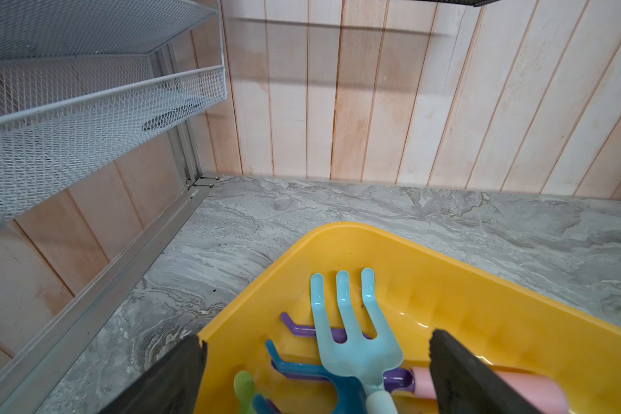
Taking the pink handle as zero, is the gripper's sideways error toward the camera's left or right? left
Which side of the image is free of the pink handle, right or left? left
